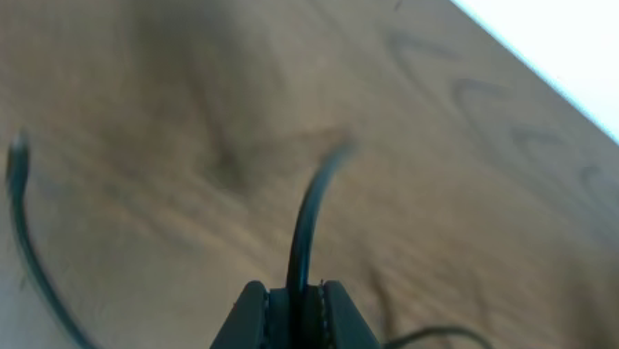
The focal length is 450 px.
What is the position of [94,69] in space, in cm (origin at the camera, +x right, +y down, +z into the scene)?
(-13.5, -6.6, 27.2)

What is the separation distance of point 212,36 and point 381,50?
0.547ft

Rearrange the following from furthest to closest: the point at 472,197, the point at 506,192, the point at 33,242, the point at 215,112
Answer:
1. the point at 506,192
2. the point at 472,197
3. the point at 215,112
4. the point at 33,242

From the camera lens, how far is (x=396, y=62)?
42.3 centimetres

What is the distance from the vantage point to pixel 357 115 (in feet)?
1.266

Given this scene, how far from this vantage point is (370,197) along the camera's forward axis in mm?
379

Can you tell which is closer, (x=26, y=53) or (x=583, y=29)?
(x=26, y=53)

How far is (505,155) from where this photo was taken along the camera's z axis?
1.616 feet

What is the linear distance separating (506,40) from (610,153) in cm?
24.9

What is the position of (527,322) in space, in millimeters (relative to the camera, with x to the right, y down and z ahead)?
(221, 149, 467)

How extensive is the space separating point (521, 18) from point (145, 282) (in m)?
0.456

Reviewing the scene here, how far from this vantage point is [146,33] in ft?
0.964

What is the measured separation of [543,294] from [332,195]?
0.945 feet

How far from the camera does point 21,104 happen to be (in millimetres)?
247

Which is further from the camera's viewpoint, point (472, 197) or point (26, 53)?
point (472, 197)

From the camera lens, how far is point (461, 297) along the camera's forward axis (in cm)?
41.9

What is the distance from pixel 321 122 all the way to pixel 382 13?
141 millimetres

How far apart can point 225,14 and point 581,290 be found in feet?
1.628

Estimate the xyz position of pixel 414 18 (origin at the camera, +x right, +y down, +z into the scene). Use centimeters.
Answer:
(10.6, -15.8, 44.8)

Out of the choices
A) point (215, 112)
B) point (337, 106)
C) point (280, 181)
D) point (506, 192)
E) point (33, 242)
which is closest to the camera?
point (33, 242)

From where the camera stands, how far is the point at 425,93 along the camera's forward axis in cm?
43.9

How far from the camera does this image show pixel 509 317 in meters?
0.452

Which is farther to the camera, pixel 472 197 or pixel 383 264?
pixel 472 197
